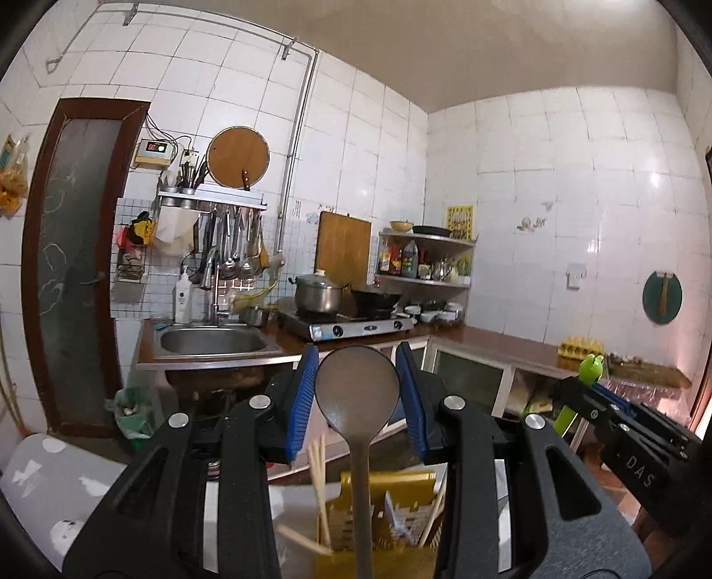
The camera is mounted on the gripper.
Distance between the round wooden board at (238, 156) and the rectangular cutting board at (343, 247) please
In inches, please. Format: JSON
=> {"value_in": 35.2}
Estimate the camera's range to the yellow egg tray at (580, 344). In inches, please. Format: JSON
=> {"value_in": 45.4}
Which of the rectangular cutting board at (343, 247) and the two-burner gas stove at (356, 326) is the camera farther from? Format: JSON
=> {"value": "rectangular cutting board"}
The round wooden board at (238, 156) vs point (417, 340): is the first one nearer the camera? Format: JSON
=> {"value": true}
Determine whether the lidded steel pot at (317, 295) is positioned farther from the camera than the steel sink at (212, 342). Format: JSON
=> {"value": true}
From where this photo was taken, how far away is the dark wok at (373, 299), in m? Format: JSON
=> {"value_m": 1.540}
